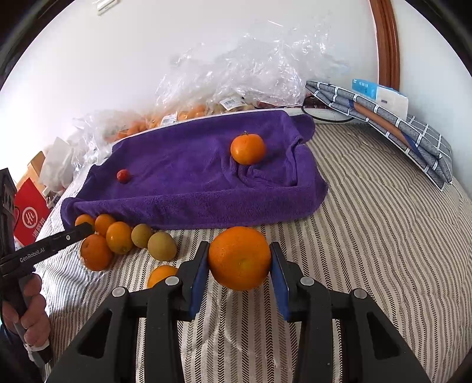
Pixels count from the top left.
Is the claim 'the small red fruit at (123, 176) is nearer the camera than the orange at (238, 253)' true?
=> no
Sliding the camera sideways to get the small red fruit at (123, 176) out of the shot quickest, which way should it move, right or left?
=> right
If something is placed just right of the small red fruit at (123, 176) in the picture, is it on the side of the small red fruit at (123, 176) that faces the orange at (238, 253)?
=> yes
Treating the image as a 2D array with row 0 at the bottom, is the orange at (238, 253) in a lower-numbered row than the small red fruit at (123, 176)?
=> yes
